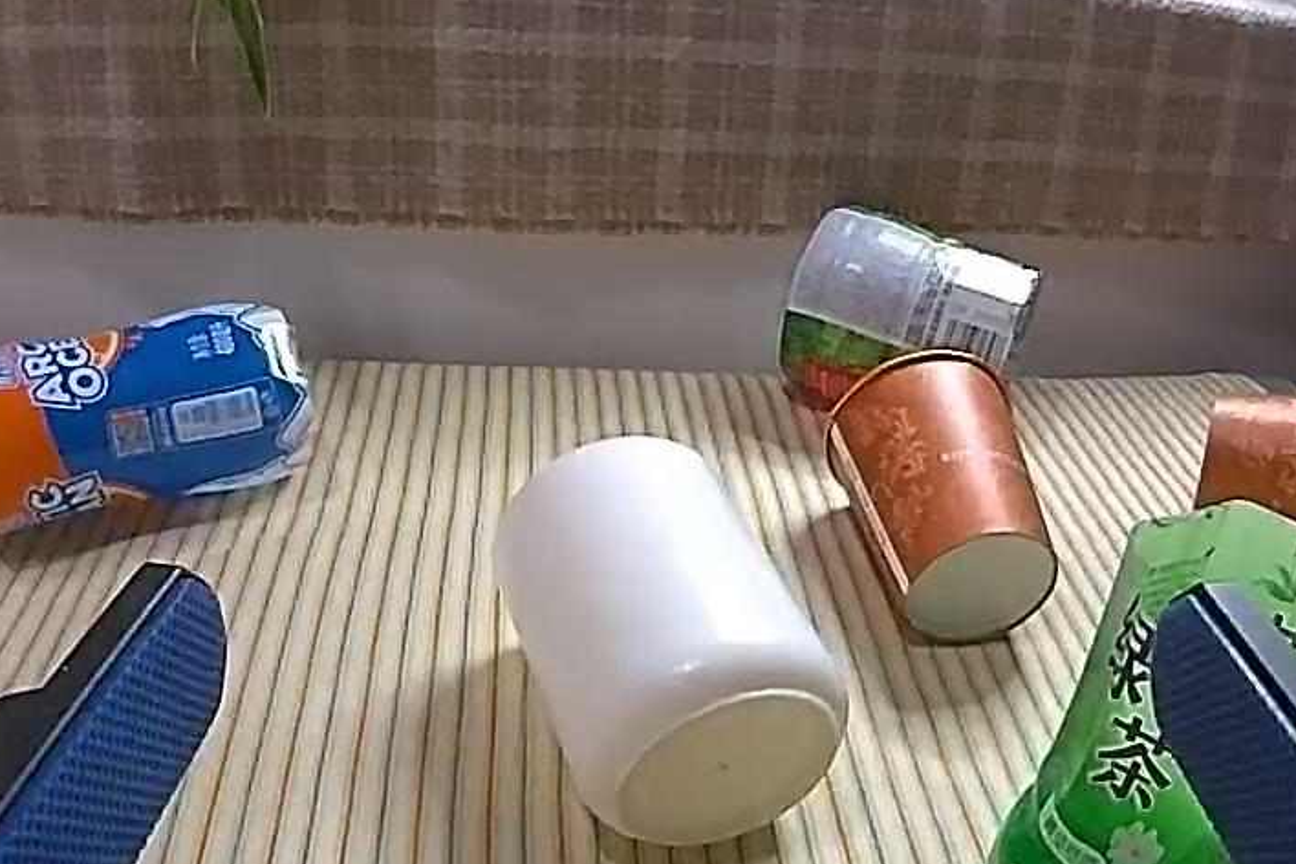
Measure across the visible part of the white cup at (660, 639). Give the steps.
Actual size ≈ 6.8 cm
Edges: (545, 712), (773, 570)
Apparent size = √((773 - 545)² + (712 - 570)²) = 269 px
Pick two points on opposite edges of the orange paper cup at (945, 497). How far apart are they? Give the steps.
Actual size ≈ 5.9 cm
Edges: (859, 523), (1030, 472)
Apparent size = √((1030 - 859)² + (523 - 472)²) = 178 px
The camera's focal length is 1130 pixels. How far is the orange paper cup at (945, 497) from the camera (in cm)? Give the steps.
Distance from the camera = focal length · actual size / apparent size = 1130 · 5.9 / 178 = 37.5 cm
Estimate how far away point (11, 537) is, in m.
0.342
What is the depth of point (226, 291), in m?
0.491
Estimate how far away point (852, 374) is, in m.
0.463
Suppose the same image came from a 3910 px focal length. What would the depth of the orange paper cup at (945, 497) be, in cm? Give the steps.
Distance from the camera = focal length · actual size / apparent size = 3910 · 5.9 / 178 = 129.6 cm
